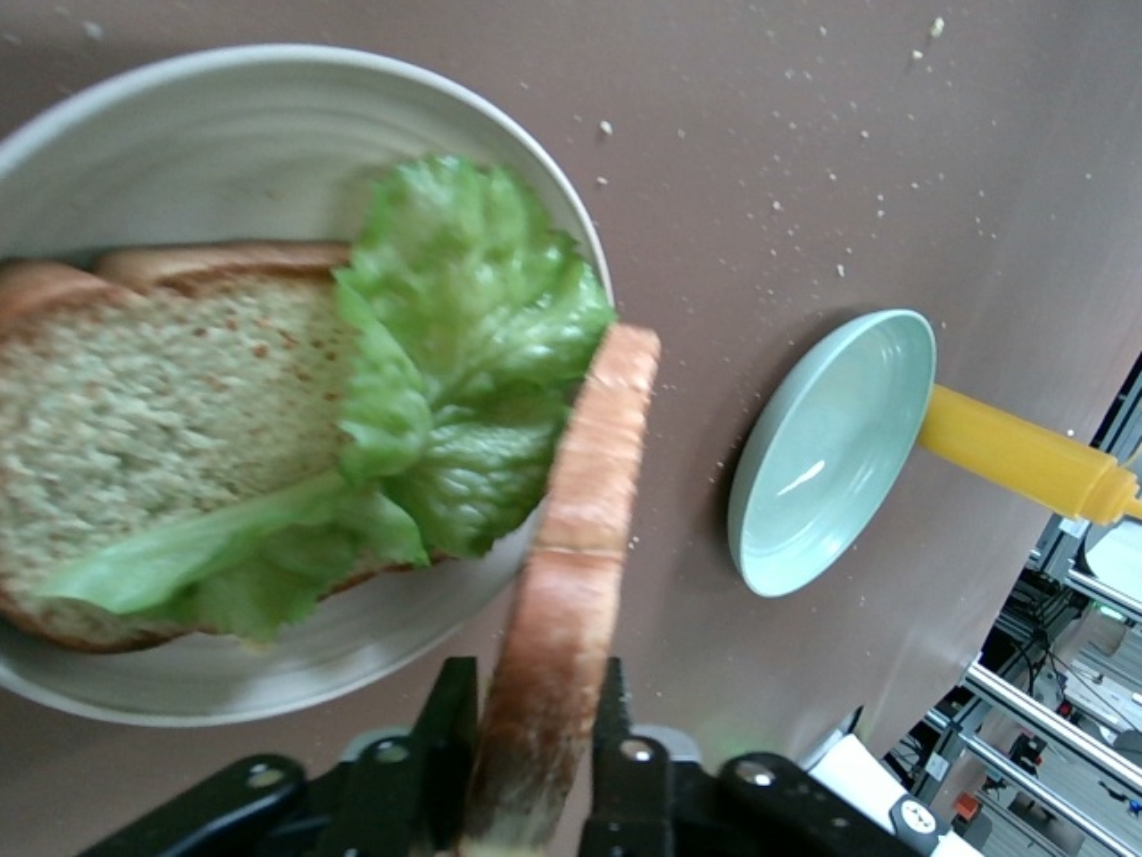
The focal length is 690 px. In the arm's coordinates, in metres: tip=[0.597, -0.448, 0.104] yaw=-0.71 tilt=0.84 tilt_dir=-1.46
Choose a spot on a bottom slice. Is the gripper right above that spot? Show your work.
Bottom slice: pixel (172, 429)
Going straight down, the gripper lands at: (375, 518)
Gap right in the image ≈ -0.042 m
Gap up in the image ≈ 0.051 m
Image right, in the arm's axes = (cos(yaw), sin(yaw)) = (cos(-0.71), sin(-0.71)) = (0.758, -0.652)
Image up, in the arm's axes = (-sin(yaw), cos(yaw)) = (0.652, 0.758)
Move = gap right * image right + gap up * image up = -0.042 * (0.758, -0.652) + 0.051 * (0.652, 0.758) = (0.001, 0.066) m
Goal = tip + move = (0.597, -0.448) + (0.001, 0.066) = (0.598, -0.382) m
Distance to move = sqrt(0.001^2 + 0.066^2) = 0.066 m
Lined up (within 0.02 m)? 0.066 >= 0.02, so no
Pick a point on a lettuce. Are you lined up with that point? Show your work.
Lettuce: pixel (429, 409)
Going straight down, the gripper lands at: (375, 518)
Gap right in the image ≈ 0.018 m
Gap up in the image ≈ 0.039 m
Image right, in the arm's axes = (cos(yaw), sin(yaw)) = (cos(-0.71), sin(-0.71)) = (0.758, -0.652)
Image up, in the arm's axes = (-sin(yaw), cos(yaw)) = (0.652, 0.758)
Move = gap right * image right + gap up * image up = 0.018 * (0.758, -0.652) + 0.039 * (0.652, 0.758) = (0.039, 0.018) m
Goal = tip + move = (0.597, -0.448) + (0.039, 0.018) = (0.636, -0.430) m
Distance to move = sqrt(0.039^2 + 0.018^2) = 0.043 m
Lined up (within 0.02 m)? 0.043 >= 0.02, so no
